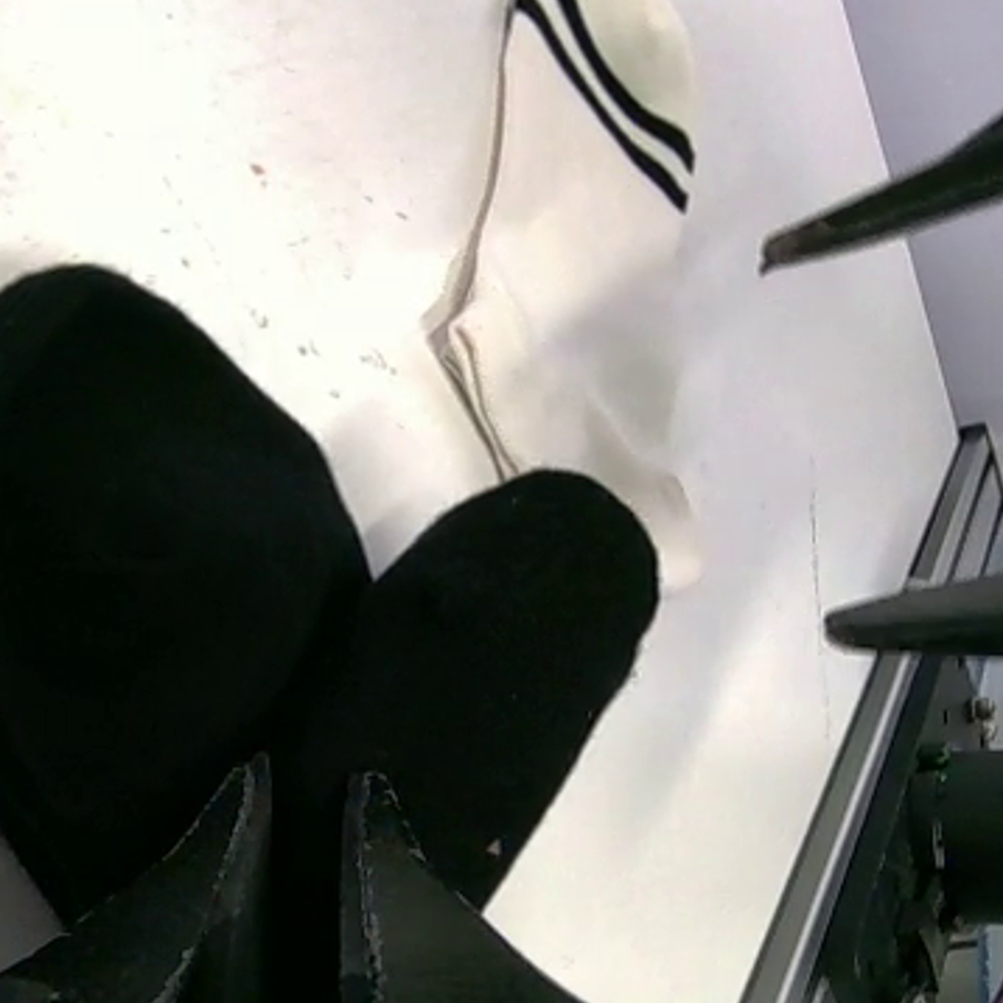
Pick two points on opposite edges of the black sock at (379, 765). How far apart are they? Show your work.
Real size ≈ 3.6 cm
Edges: (300, 718), (518, 850)
Size in pixels = √((518 - 300)² + (850 - 718)²) = 255 px
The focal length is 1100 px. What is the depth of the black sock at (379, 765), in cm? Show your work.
Depth = focal length · real size / size in pixels = 1100 · 3.6 / 255 = 15.5 cm
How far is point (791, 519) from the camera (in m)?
0.360
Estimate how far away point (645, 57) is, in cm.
28.8
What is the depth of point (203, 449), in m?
0.152
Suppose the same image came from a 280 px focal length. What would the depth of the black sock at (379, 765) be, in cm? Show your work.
Depth = focal length · real size / size in pixels = 280 · 3.6 / 255 = 4.0 cm
